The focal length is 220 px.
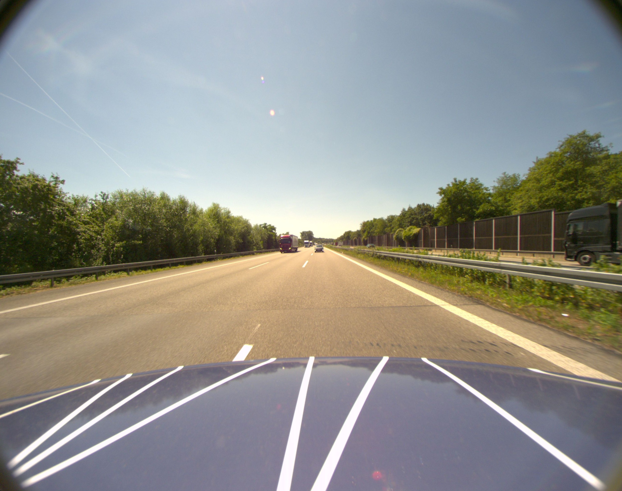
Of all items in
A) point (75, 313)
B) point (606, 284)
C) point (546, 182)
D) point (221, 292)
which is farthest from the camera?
point (546, 182)

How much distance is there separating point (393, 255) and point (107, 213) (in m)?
24.7

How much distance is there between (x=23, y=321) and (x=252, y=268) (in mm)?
11203

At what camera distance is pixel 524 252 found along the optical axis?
24788mm

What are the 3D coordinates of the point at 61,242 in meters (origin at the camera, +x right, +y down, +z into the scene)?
(-16.29, -0.35, 14.21)

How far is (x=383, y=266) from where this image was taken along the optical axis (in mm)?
14376

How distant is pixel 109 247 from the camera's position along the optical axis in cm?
1647

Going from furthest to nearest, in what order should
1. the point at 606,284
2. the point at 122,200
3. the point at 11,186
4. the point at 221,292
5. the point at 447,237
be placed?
the point at 447,237, the point at 122,200, the point at 11,186, the point at 221,292, the point at 606,284

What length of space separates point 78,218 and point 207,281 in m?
11.6

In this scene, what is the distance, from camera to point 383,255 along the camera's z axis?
56.8 feet

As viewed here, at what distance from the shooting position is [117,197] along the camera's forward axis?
70.1 feet

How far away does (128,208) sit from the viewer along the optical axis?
1941 centimetres

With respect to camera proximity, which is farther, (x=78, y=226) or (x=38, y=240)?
(x=78, y=226)

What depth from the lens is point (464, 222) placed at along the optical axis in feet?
127

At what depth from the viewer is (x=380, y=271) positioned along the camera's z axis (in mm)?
12075

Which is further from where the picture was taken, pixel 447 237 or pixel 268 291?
pixel 447 237

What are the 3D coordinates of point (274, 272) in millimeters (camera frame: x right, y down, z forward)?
(-2395, 1523, 13738)

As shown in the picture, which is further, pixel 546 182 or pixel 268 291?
pixel 546 182

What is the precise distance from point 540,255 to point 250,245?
4676 centimetres

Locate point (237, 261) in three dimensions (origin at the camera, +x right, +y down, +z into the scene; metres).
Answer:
(-8.28, 1.55, 24.09)

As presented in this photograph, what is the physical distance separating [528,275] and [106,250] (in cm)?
2356

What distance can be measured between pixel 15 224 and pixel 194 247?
1327 cm

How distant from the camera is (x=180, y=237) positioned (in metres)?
23.1
